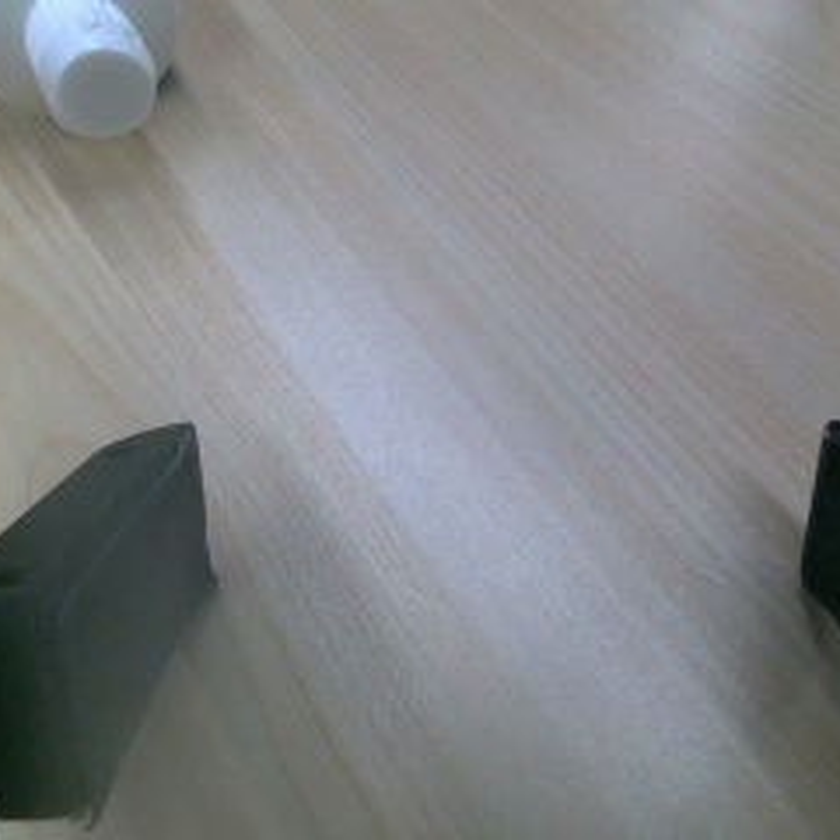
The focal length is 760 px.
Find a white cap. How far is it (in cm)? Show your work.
Location: (82, 43)
Edge pixels: (33, 68), (152, 68)
Apparent size = 152 - 33 = 119 px
Physical size ~ 2.1 cm
Distance = focal length * physical size / apparent size = 760 * 2.1 / 119 = 13.4 cm
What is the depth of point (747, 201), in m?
0.138
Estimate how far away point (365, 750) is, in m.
0.096
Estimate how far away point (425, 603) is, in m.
0.105
